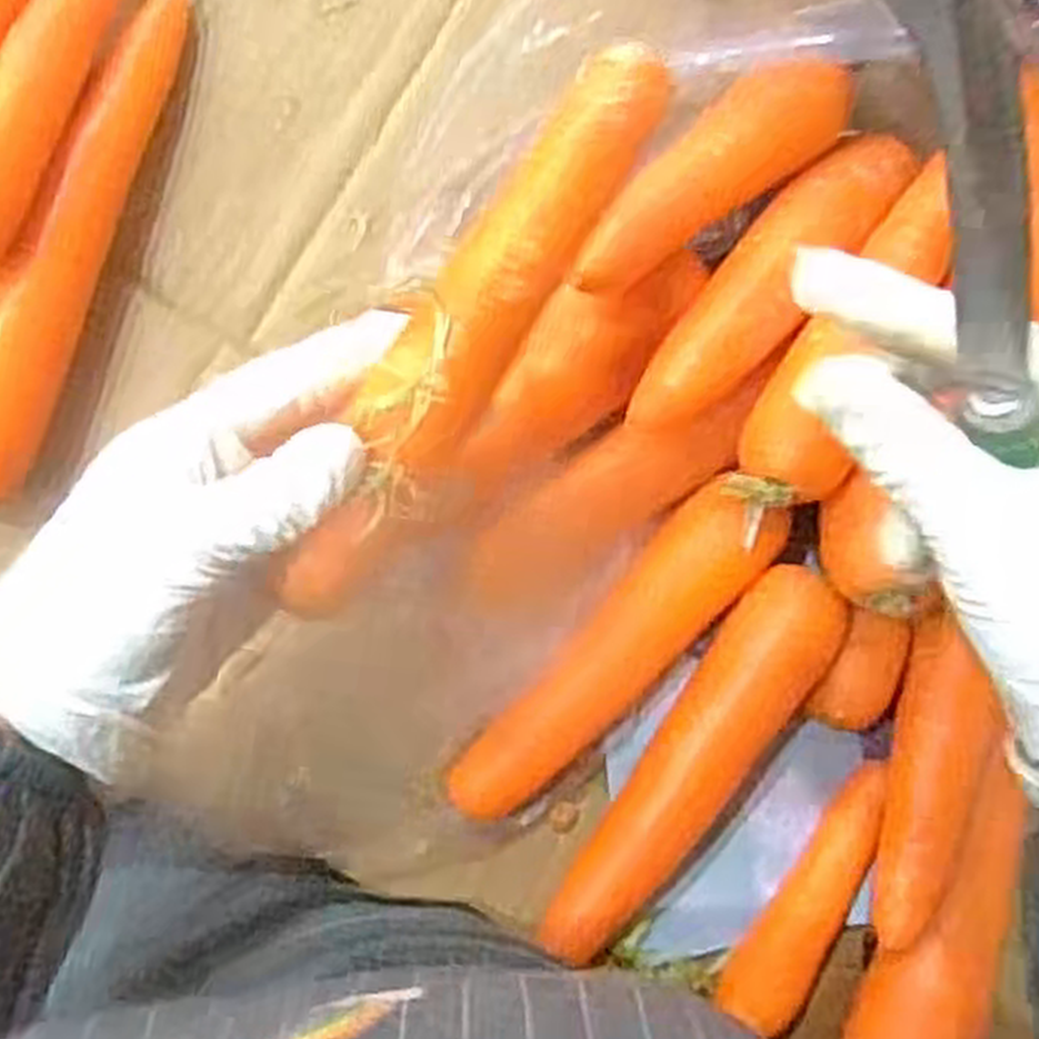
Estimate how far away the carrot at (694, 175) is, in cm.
40.1
